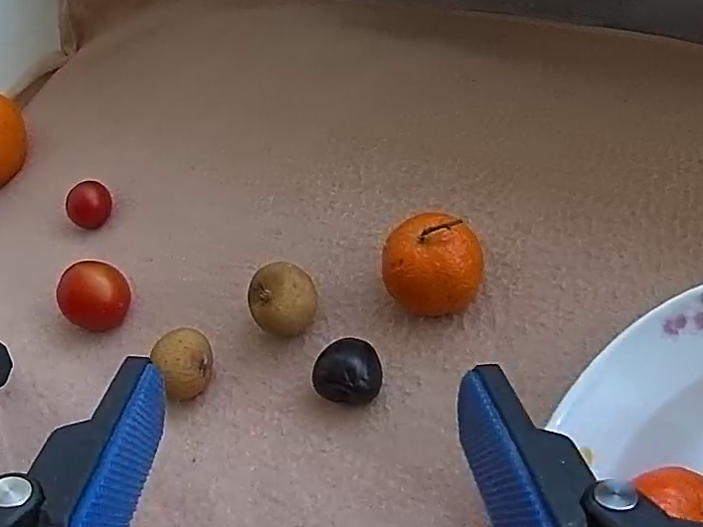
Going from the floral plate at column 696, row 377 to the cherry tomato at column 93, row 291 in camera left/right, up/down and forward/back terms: 8 inches to the left, 1 inch up and 4 inches forward.
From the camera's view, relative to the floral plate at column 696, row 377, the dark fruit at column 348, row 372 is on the left.
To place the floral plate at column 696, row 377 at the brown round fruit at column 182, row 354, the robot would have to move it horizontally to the left in the image.
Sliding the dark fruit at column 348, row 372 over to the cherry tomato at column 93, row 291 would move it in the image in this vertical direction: up.
